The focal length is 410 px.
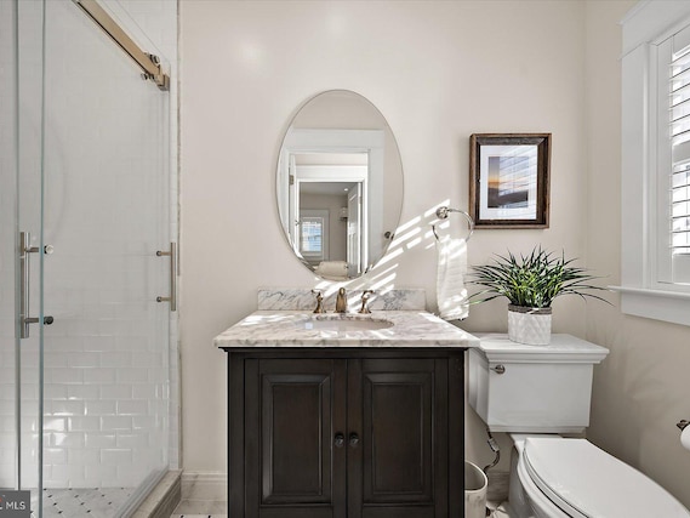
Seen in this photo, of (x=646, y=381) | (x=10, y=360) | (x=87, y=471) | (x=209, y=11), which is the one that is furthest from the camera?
(x=209, y=11)

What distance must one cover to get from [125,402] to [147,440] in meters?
0.26

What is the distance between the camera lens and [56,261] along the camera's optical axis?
1.19 metres

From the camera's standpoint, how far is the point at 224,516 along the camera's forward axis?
181 centimetres

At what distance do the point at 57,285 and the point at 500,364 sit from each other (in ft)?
5.17

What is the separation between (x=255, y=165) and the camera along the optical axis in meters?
1.93

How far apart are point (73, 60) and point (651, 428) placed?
241 cm

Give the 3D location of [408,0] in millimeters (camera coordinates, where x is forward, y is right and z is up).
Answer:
(1944, 299, 1230)

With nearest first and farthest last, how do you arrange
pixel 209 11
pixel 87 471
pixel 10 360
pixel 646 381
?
pixel 10 360 → pixel 87 471 → pixel 646 381 → pixel 209 11

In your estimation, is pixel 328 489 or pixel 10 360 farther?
pixel 328 489

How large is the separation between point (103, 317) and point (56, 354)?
0.26m

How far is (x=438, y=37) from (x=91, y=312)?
1.90m

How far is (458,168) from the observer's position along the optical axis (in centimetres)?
196

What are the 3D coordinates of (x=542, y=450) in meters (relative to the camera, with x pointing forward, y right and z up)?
(1.39, 0.67, -0.65)

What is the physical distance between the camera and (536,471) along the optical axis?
4.18 feet

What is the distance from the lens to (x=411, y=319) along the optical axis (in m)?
1.70

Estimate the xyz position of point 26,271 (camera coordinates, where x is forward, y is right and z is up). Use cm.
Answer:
(110, -88, -3)

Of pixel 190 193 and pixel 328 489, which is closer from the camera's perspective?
pixel 328 489

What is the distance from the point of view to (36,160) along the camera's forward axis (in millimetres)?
1118

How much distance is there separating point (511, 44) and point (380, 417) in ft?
5.90

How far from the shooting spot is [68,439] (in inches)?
48.8

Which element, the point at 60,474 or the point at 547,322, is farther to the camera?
the point at 547,322

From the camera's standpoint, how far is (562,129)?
6.46ft
